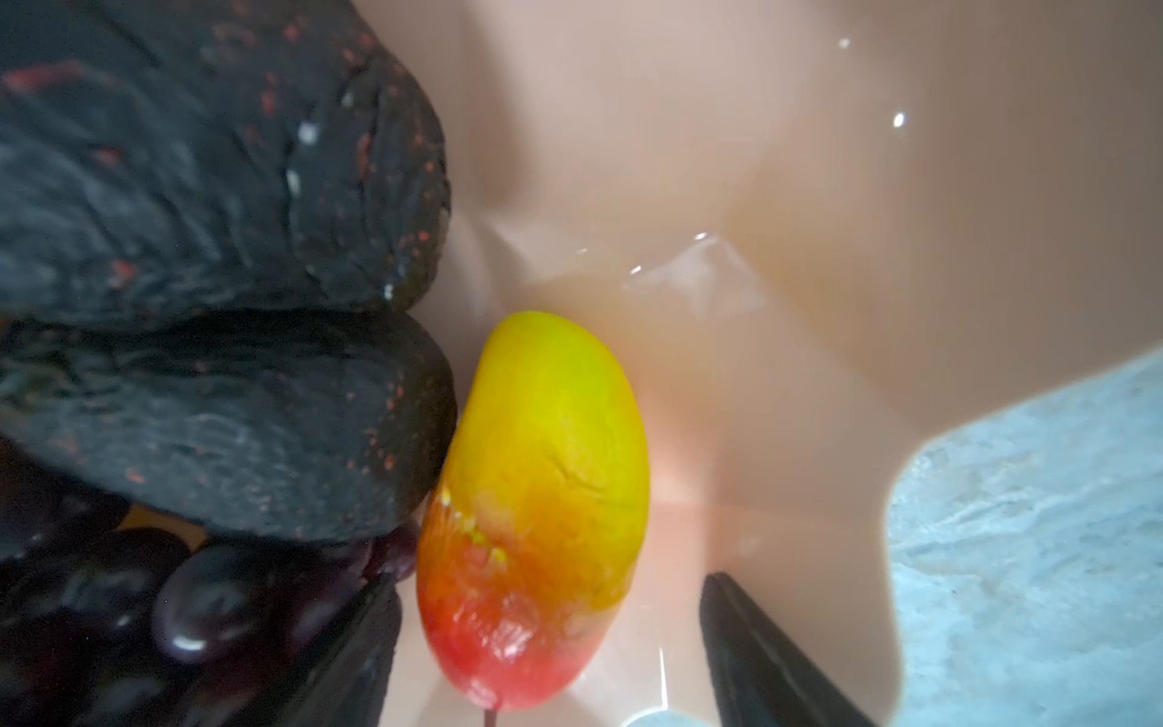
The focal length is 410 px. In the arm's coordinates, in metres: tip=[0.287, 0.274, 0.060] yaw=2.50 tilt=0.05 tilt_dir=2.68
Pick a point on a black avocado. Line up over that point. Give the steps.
Black avocado: pixel (268, 425)
Spot straight below the gripper: (559, 596)
Offset right in the picture ≈ -0.048 m
Offset up in the picture ≈ 0.049 m
Picture right, in the arm's axes = (cos(yaw), sin(yaw)) = (cos(2.50), sin(2.50)) = (-0.801, 0.598)
Picture up, in the arm's axes = (-sin(yaw), cos(yaw)) = (-0.598, -0.801)
Move = offset right × picture right + offset up × picture up = -0.048 × (-0.801, 0.598) + 0.049 × (-0.598, -0.801) = (0.009, -0.068) m
New position = tip + move = (0.287, 0.274) + (0.009, -0.068) = (0.296, 0.206) m
Distance to move = √(0.009² + (-0.068)²) = 0.069 m
Lined up before the move (within 0.02 m)? 0.069 ≥ 0.02, so no
